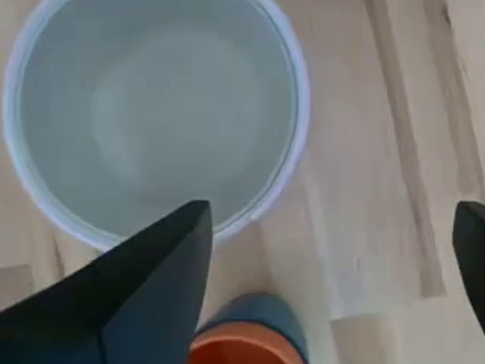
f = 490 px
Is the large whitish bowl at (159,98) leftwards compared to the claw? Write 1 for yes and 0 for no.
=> 1
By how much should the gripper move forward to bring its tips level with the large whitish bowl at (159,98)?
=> 26.9 cm
